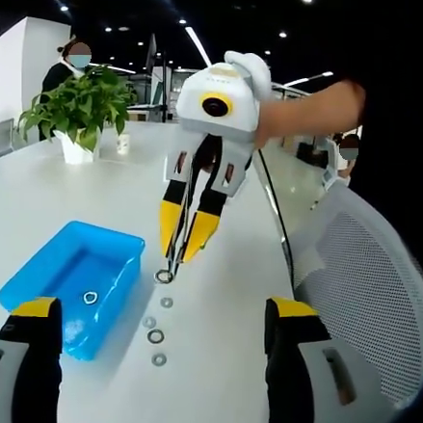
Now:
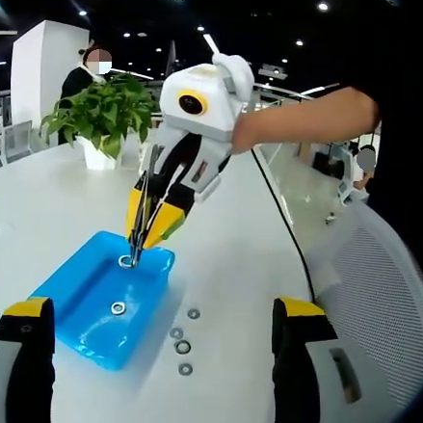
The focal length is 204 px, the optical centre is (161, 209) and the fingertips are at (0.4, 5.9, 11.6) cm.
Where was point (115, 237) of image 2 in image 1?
[88, 227]
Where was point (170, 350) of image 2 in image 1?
[142, 339]
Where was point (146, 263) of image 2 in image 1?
[118, 251]
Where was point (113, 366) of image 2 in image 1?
[85, 356]
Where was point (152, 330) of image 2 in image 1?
[124, 319]
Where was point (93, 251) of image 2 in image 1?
[66, 241]
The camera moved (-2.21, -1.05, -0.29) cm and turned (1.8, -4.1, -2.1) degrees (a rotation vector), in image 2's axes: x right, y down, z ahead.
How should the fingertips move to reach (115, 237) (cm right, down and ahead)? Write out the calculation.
Match in image 1: (88, 227)
Lens distortion: too large to triangulate
Estimated depth ≈ 28.9 cm
Right of the camera ≈ -6.7 cm
Down from the camera ≈ 4.0 cm
From the fingertips = (right, down, depth) - fingertips = (-6.7, 4.0, 28.9) - (0.4, 5.9, 11.6) = (-7.1, -1.9, 17.3) cm
Would closing now pinch that exact spot? no
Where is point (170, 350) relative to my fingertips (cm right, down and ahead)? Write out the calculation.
Match in image 1: (142, 339)
Lens distortion: too large to triangulate
Estimated depth ≈ 18.9 cm
Right of the camera ≈ 0.9 cm
Down from the camera ≈ 15.7 cm
From the fingertips = (right, down, depth) - fingertips = (0.9, 15.7, 18.9) - (0.4, 5.9, 11.6) = (0.5, 9.8, 7.3) cm
Would closing now pinch that exact spot? no
